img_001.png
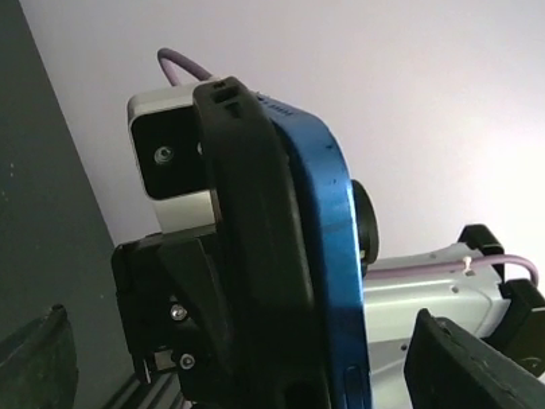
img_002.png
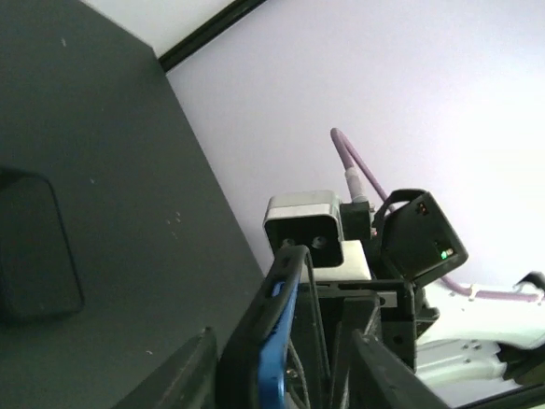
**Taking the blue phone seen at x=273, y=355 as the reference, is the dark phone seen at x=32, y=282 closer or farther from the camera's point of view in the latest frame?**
farther

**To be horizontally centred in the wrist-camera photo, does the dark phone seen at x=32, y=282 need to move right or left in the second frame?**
right

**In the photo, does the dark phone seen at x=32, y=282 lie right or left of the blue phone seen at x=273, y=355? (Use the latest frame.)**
left

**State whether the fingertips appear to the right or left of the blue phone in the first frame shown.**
left

